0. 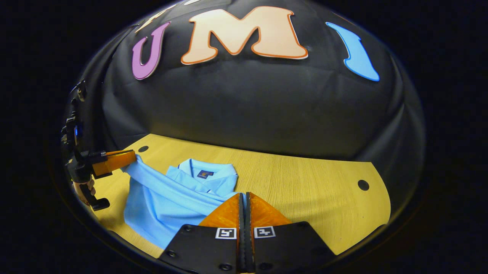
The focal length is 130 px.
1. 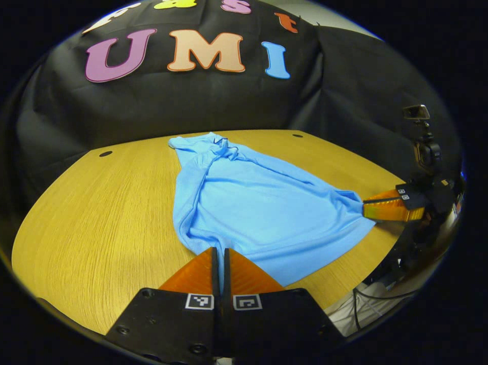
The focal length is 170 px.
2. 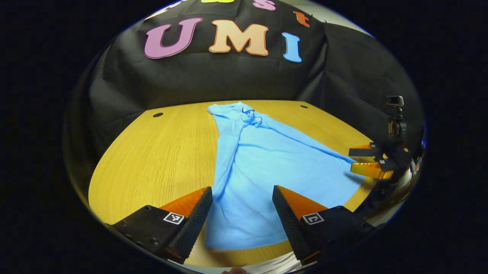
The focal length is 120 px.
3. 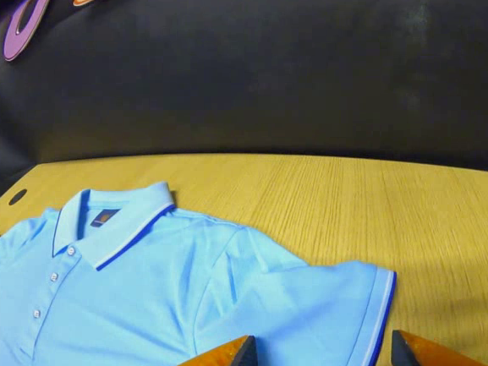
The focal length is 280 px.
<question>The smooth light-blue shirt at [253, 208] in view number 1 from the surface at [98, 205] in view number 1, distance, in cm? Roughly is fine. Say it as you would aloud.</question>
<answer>twenty-seven centimetres</answer>
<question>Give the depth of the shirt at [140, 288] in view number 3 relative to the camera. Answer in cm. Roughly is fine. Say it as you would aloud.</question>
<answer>twenty centimetres</answer>
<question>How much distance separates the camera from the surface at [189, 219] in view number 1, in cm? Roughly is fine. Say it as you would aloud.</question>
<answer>nineteen centimetres</answer>
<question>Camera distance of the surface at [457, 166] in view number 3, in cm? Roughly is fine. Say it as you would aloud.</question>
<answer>twenty-eight centimetres</answer>
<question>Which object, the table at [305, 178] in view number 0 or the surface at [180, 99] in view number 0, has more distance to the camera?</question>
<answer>the surface at [180, 99] in view number 0</answer>
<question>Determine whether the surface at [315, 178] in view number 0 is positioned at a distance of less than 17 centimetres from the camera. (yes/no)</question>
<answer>no</answer>
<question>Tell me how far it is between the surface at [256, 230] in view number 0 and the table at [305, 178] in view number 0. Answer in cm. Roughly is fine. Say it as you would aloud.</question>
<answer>twenty-nine centimetres</answer>
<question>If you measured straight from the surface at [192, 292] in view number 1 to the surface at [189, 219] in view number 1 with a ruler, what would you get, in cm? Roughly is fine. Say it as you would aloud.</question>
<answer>thirteen centimetres</answer>
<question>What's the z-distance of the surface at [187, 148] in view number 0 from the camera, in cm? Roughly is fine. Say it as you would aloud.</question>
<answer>forty-four centimetres</answer>
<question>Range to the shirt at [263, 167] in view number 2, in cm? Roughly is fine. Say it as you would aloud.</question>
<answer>twenty-three centimetres</answer>
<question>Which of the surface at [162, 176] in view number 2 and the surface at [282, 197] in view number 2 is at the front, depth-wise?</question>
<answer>the surface at [282, 197] in view number 2</answer>
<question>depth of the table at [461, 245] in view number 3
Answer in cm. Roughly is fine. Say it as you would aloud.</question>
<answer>seventeen centimetres</answer>
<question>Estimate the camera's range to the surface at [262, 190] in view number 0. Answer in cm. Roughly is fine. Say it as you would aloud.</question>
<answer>twenty-seven centimetres</answer>
